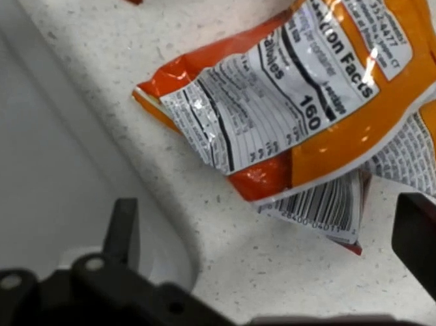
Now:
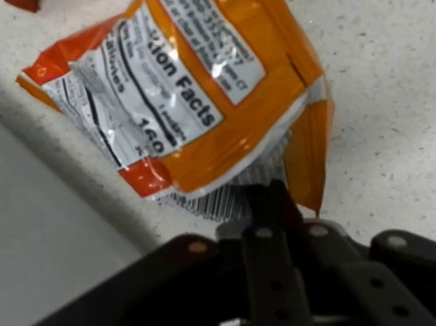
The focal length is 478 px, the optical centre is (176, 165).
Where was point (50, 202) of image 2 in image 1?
[104, 186]
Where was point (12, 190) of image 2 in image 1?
[70, 170]
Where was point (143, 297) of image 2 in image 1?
on the gripper
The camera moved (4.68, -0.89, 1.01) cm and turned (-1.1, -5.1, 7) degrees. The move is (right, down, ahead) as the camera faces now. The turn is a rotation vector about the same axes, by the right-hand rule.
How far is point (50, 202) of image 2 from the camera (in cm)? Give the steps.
Same point in image 1: (104, 186)
Lens distortion: small
Without the rotation = (104, 186) rotated by (1.1, 5.1, -7) degrees = (149, 183)
Disparity in x = 149 - 50 = 99 px
Pixels from centre = 149 - 176 = -27 px
Depth = (focal length · move right - pixels from centre · move ahead) / disparity = (478 · 4.68 - (-27) · 1.01) / 99 = (2237.04 - (-27.27)) / 99 = 2264.31 / 99 = 22.9 cm
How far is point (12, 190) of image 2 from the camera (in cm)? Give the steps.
Same point in image 1: (70, 170)
Lens distortion: small
Without the rotation = (70, 170) rotated by (1.1, 5.1, -7) degrees = (115, 171)
Disparity in x = 115 - 12 = 103 px
Pixels from centre = 115 - 176 = -61 px
Depth = (focal length · move right - pixels from centre · move ahead) / disparity = (478 · 4.68 - (-61) · 1.01) / 103 = (2237.04 - (-61.61)) / 103 = 2298.65 / 103 = 22.3 cm
